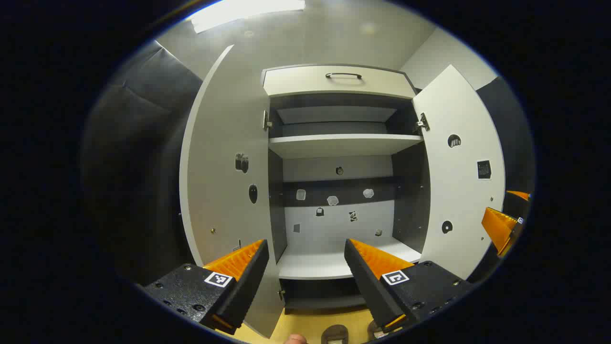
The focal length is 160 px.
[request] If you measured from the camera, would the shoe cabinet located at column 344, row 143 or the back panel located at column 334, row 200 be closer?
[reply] shoe cabinet
